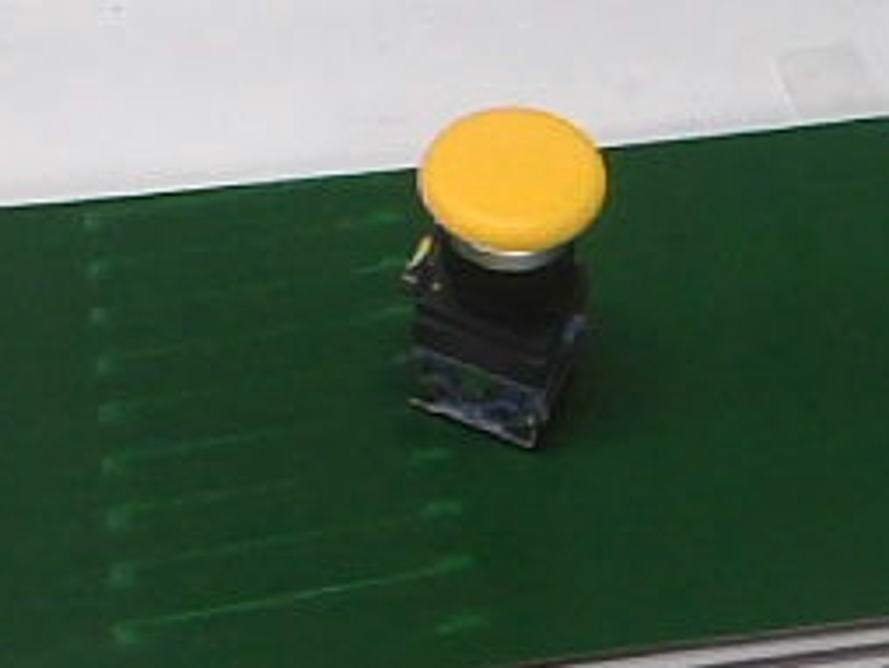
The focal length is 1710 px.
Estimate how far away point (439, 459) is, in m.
0.40
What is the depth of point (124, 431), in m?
0.40
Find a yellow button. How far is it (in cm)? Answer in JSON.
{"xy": [512, 173], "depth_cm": 34.9}
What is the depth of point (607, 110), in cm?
56.0
